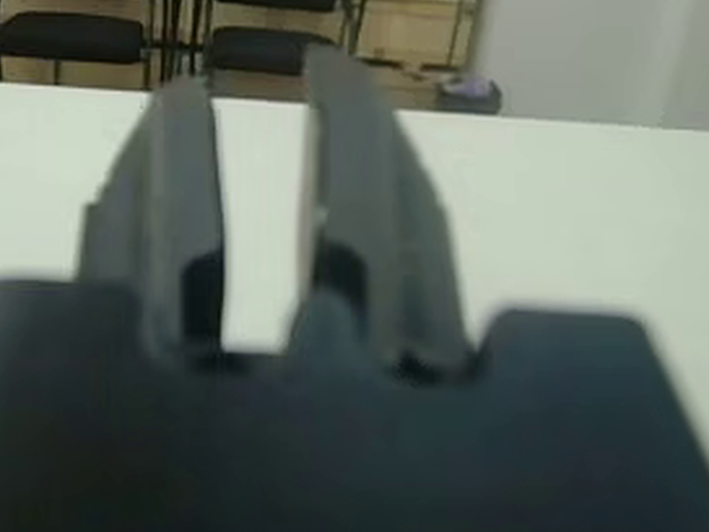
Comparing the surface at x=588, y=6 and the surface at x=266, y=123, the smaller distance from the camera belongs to the surface at x=266, y=123.
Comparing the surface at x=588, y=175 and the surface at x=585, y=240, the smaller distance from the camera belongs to the surface at x=585, y=240.
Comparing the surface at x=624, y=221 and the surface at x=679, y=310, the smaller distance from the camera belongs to the surface at x=679, y=310.
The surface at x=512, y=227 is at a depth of 47.4 cm.
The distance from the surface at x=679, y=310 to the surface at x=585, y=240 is 7.7 cm.
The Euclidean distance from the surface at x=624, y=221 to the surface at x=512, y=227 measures 8.1 cm.
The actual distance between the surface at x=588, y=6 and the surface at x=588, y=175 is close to 236.9 cm.
